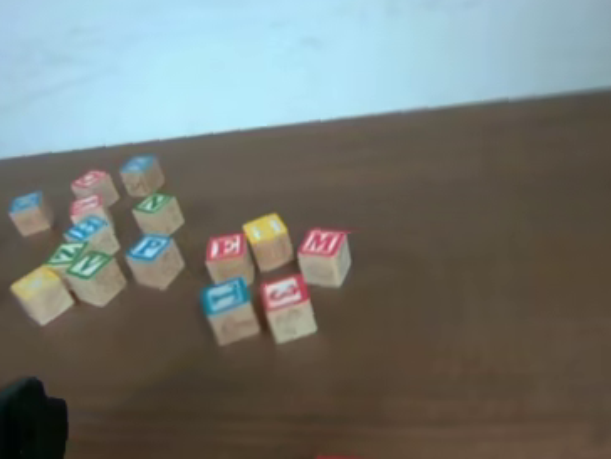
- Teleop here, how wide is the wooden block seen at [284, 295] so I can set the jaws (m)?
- Roughly 0.029 metres.
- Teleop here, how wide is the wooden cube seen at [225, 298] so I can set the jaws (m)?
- Roughly 0.030 metres.
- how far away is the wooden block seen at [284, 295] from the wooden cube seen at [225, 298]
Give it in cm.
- Roughly 4.2 centimetres.
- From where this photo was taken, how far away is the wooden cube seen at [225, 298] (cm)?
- Roughly 37.7 centimetres.
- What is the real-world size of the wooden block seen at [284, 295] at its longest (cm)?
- Roughly 4.1 centimetres.
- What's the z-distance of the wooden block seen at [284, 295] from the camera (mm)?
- Roughly 370 millimetres.
